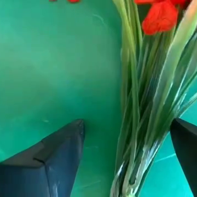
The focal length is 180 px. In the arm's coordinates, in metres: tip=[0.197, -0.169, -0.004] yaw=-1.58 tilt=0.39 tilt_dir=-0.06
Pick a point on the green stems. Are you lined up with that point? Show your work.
Green stems: at (145, 125)
Where the gripper would land: (126, 128)
Error right in the picture: about 0.010 m
Error up in the picture: about 0.002 m
Picture right, in the arm's axes = (cos(yaw), sin(yaw)) = (cos(-1.58), sin(-1.58)) = (-0.009, -1.000)
Picture up, in the arm's axes = (-sin(yaw), cos(yaw)) = (1.000, -0.009)
Move = error right * picture right + error up * picture up = 0.010 * (-0.009, -1.000) + 0.002 * (1.000, -0.009) = (0.002, -0.010) m
New position = tip + move = (0.197, -0.169) + (0.002, -0.010) = (0.199, -0.179) m
Distance to move = sqrt(0.002^2 + (-0.010)^2) = 0.010 m
Lined up (within 0.02 m)? 0.010 < 0.02, so yes
